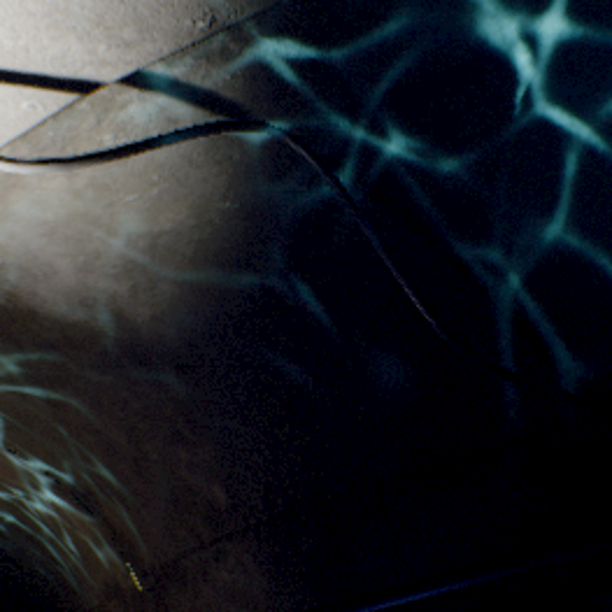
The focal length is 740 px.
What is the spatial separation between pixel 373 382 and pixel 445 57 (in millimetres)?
1568

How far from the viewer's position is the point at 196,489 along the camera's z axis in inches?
176

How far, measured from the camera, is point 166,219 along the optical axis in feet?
12.0

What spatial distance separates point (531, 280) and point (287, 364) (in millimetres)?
1319

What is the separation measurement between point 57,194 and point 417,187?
1646 millimetres

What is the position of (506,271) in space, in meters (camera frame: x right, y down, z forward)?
(0.99, -0.15, 3.65)

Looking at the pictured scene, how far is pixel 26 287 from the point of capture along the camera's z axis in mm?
4047

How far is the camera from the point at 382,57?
126 inches

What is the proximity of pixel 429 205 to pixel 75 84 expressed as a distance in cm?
159

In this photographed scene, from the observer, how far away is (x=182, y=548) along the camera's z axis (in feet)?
15.2

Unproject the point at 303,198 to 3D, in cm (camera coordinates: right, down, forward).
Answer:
(0, -47, 357)

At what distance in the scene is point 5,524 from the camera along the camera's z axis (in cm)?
728

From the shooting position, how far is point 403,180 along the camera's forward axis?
3524 millimetres

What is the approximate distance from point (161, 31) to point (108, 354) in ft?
6.48

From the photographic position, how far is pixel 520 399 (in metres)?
3.71

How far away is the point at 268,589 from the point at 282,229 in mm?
2076

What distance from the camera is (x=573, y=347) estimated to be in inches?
144

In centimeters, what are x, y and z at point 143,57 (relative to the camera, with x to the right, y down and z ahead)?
(-58, -88, 295)
